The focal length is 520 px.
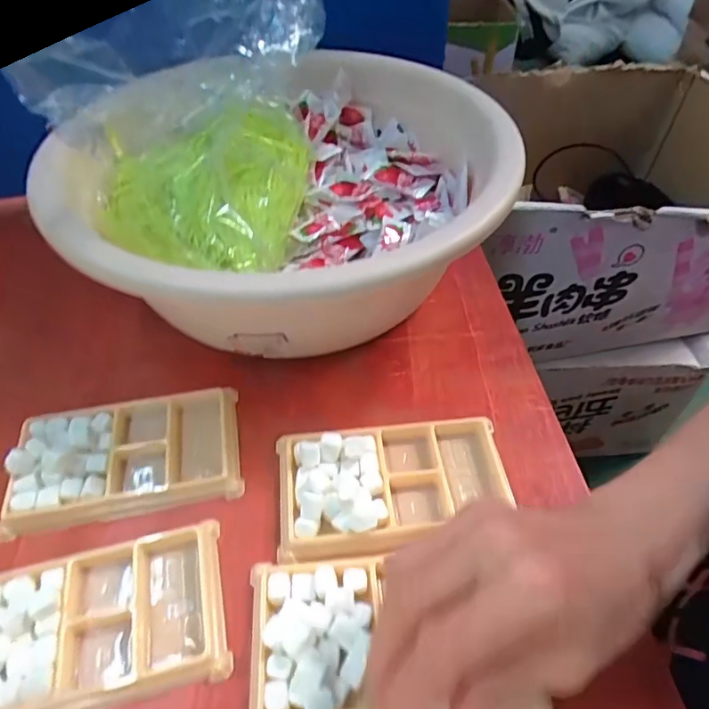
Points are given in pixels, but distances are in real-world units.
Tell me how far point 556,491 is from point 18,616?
29.4 cm

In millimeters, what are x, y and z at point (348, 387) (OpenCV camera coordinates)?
(-4, 23, 364)

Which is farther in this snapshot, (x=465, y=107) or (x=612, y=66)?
(x=612, y=66)

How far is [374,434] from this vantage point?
0.328m

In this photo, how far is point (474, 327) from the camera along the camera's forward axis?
1.337 feet

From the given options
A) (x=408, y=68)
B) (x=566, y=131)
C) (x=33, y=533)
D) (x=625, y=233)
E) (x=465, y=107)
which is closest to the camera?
(x=33, y=533)

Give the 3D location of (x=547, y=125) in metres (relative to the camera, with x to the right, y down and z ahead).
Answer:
(0.388, -0.461, 1.049)

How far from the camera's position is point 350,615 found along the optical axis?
0.828 feet

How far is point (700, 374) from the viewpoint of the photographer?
2.956ft

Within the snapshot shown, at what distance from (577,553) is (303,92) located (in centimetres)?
46.1

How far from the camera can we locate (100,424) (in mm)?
331

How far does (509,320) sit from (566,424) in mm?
665

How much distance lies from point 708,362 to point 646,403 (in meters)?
0.122

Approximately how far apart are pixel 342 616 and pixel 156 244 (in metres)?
0.249

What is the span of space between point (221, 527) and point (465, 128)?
13.41 inches

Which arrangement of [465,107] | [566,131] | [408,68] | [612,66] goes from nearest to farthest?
[465,107] < [408,68] < [612,66] < [566,131]

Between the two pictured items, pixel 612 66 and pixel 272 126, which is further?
pixel 612 66

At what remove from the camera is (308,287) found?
26.5 cm

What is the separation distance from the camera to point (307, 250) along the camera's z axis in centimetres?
38.8

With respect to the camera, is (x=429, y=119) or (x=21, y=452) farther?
(x=429, y=119)

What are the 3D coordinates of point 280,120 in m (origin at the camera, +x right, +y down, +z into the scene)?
(-0.060, -0.190, 0.424)

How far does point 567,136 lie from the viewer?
111.6 cm

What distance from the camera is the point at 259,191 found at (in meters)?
0.395
